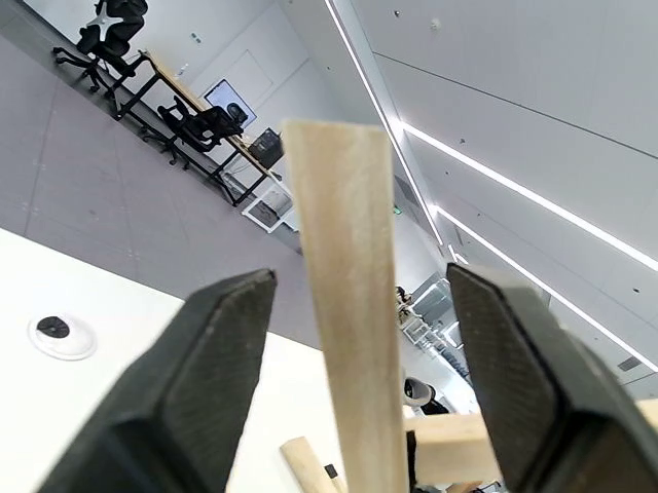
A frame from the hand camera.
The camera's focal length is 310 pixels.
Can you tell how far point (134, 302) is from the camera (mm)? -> 438
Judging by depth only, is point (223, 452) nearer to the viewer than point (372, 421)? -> yes
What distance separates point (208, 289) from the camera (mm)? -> 75
